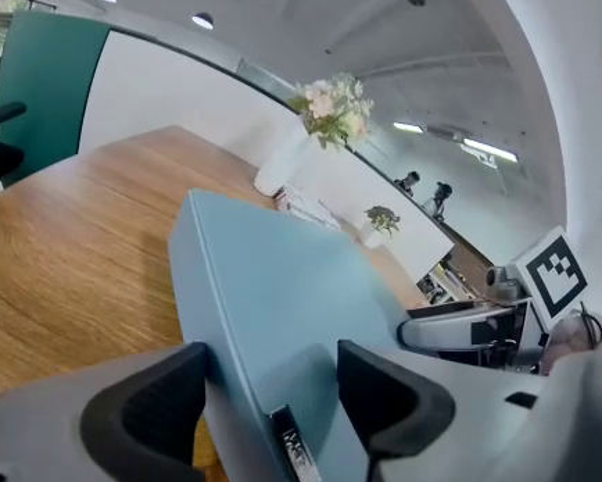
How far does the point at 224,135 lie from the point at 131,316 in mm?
633

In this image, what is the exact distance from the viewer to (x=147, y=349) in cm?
11.2

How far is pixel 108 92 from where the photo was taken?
41.7 centimetres

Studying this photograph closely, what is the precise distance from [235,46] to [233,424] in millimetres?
6342

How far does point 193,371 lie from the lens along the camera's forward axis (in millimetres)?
65

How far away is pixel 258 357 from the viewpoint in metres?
0.08

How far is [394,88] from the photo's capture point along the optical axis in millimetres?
4314

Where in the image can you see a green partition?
(49, 82)

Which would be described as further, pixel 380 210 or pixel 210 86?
pixel 380 210

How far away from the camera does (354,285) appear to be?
0.14 meters

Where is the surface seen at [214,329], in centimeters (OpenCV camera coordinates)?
(-3.7, 3.9, 8.2)

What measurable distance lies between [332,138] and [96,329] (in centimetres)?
49.9

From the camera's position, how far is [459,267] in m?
4.01

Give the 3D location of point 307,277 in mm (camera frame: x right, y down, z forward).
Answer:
(4, 21, 123)

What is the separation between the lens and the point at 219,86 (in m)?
0.52

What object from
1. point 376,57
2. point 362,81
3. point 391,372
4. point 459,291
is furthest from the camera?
point 362,81

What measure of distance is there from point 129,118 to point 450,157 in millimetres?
6262

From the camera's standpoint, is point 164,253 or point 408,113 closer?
point 164,253
